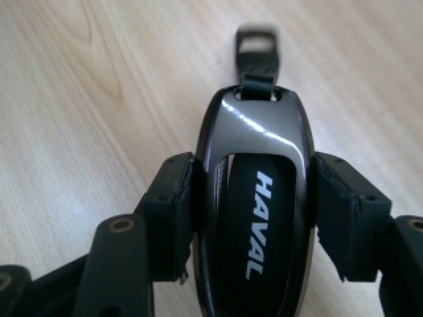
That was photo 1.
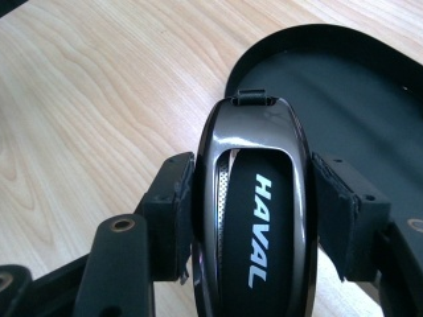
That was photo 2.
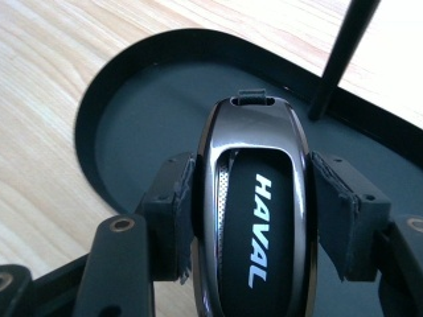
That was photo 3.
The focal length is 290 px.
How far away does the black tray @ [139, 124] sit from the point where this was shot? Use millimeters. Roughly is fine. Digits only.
235
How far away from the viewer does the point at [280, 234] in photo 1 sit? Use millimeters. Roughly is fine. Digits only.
86
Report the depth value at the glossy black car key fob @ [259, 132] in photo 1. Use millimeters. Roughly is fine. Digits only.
88
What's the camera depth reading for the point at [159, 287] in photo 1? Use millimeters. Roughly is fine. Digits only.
133
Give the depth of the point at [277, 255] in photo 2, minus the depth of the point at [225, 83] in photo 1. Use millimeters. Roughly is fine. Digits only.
-62
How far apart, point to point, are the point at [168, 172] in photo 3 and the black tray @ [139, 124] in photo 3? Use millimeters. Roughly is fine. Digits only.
157
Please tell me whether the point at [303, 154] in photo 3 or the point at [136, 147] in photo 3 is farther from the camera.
point at [136, 147] in photo 3
